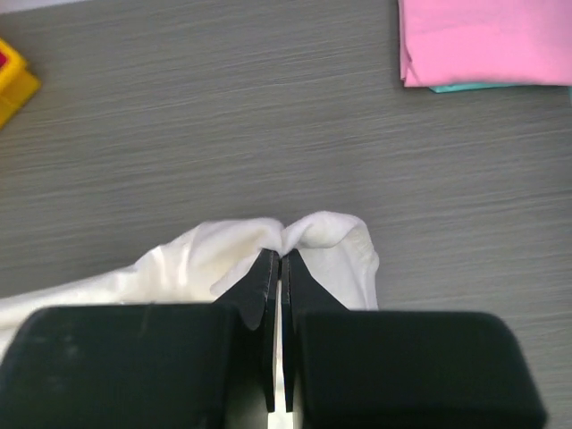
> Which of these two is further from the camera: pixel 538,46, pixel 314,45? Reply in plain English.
The farther one is pixel 314,45.
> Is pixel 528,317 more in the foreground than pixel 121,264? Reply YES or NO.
YES
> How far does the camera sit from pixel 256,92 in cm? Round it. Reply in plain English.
I'd say 51 centimeters.
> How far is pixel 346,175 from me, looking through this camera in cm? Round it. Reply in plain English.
47 centimeters, roughly.
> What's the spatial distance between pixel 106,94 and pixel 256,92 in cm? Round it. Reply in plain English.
It's about 24 centimeters.
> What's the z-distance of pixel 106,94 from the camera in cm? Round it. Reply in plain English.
54 centimeters from the camera.
